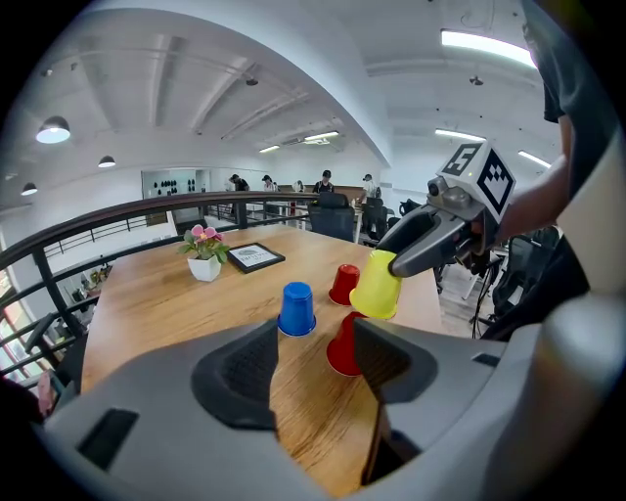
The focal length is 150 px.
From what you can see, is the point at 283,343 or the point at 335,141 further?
the point at 335,141

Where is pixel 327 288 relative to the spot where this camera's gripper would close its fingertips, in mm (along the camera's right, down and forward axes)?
(28, 50, 270)

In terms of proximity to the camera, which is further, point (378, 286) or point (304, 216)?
point (304, 216)

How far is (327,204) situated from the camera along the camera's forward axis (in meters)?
1.469

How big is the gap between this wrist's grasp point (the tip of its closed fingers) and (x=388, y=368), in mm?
63

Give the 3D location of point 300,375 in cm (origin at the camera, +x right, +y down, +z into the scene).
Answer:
(-1.8, 17.8, 17.0)

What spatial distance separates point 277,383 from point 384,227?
278.8 cm

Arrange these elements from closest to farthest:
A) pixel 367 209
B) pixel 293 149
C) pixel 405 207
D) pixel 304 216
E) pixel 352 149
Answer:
pixel 405 207 → pixel 304 216 → pixel 367 209 → pixel 352 149 → pixel 293 149

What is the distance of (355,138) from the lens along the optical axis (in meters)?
3.986

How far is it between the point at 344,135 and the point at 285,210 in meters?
3.125

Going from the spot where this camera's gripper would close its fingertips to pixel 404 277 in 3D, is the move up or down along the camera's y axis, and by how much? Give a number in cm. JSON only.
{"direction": "up", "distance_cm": 2.1}

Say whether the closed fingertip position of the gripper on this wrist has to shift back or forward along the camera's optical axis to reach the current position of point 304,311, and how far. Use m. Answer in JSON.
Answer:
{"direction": "forward", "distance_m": 0.120}

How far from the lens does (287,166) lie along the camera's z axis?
5509mm

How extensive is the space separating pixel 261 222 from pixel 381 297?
110.8 cm

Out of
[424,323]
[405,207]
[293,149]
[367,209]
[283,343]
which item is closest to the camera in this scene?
[283,343]

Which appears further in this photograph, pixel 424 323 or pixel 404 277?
pixel 424 323

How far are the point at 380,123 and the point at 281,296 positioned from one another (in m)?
3.844

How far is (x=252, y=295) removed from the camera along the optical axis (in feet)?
1.068

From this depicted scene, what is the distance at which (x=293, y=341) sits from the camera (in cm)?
22.3

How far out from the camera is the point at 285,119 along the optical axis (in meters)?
3.491

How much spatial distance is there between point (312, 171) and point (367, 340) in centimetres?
589.8

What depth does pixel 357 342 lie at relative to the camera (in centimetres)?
8.1

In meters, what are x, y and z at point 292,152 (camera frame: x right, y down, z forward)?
(-0.834, -3.959, 5.379)

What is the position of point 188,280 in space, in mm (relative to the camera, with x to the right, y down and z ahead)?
(-348, 88, 335)

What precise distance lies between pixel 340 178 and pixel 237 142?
430.5 cm

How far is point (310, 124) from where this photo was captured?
3725mm

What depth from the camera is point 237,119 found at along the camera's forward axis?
3319mm
